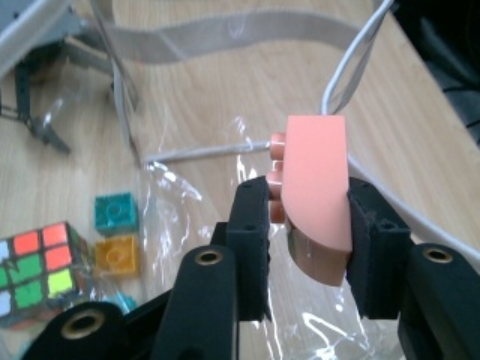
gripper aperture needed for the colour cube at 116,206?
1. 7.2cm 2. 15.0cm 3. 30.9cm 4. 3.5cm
4

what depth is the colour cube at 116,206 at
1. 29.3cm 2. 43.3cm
1

